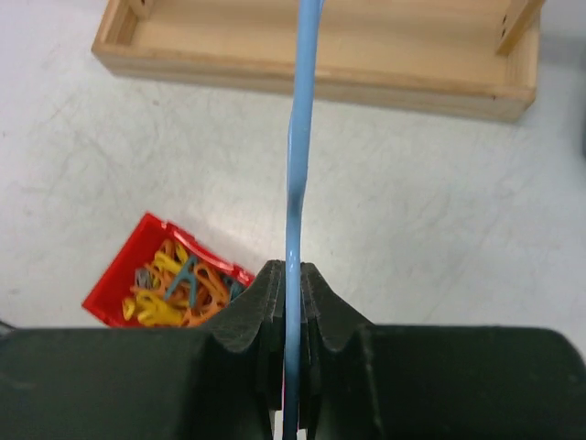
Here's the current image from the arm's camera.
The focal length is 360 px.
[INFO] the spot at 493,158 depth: 45 centimeters
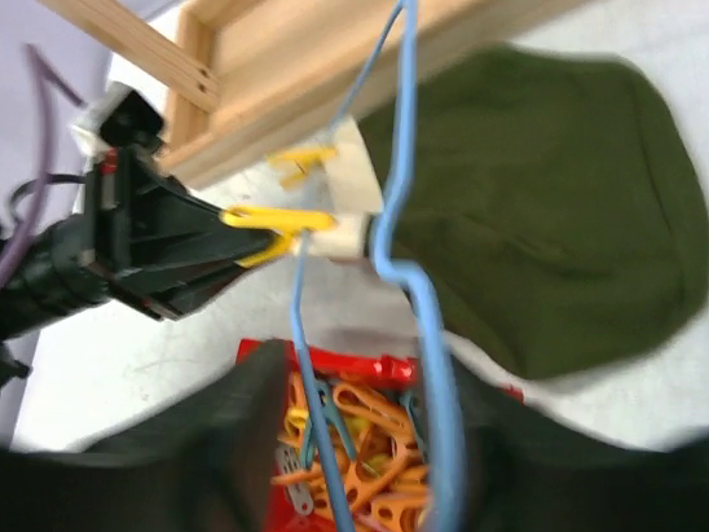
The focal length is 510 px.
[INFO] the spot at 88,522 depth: 5 centimeters
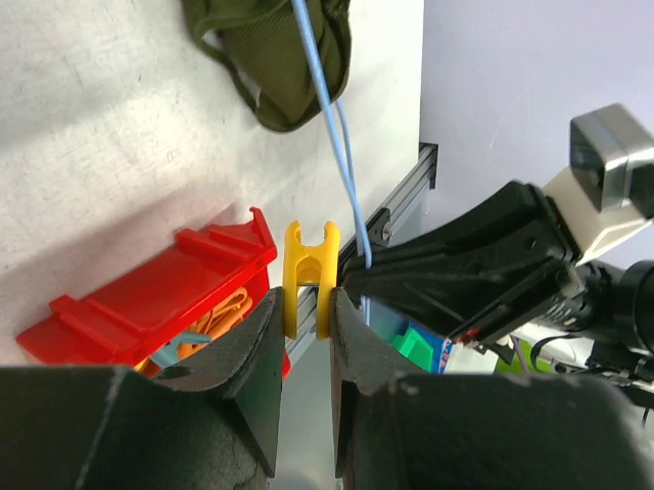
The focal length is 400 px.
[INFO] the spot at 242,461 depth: 8 centimeters
